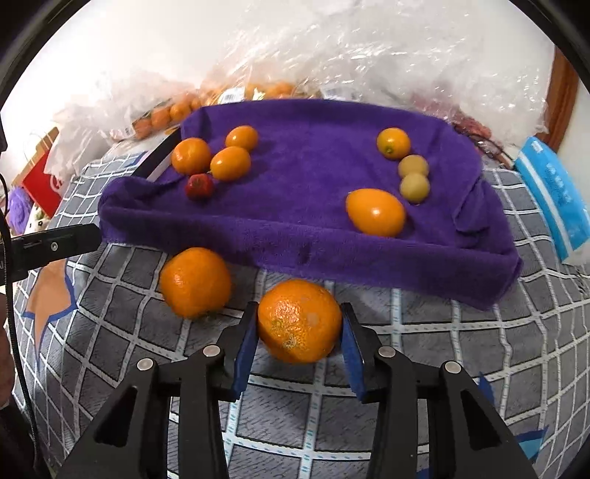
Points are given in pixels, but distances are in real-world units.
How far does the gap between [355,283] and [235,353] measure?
0.083 meters

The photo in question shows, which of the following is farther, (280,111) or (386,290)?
(280,111)

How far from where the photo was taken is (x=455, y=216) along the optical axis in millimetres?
148

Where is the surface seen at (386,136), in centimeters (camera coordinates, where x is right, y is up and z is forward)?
(8.3, 10.9, 18.7)

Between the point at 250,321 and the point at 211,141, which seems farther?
the point at 211,141

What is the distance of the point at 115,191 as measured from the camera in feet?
0.504

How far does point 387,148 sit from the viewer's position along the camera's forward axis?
18.9 cm

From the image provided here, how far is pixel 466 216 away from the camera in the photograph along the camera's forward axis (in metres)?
0.141

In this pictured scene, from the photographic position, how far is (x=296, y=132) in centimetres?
23.8

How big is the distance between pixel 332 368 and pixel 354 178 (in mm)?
150

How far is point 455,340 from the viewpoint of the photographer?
107mm

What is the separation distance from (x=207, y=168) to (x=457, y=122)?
0.325 metres

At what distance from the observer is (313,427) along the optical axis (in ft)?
0.299

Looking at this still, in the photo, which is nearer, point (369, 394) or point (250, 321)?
point (369, 394)

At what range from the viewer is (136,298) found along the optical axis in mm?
137

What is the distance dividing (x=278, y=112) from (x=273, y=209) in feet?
0.512

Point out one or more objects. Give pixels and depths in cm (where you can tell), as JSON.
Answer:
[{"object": "oval orange fruit", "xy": [376, 212], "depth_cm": 13.4}, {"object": "blue tissue pack", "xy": [557, 195]}, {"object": "red bag", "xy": [41, 181]}, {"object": "purple towel", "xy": [313, 122], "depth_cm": 24.0}, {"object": "red fruit", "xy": [199, 186], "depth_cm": 16.9}]

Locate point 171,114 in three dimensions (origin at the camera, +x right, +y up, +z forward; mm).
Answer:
(-230, 245, 309)
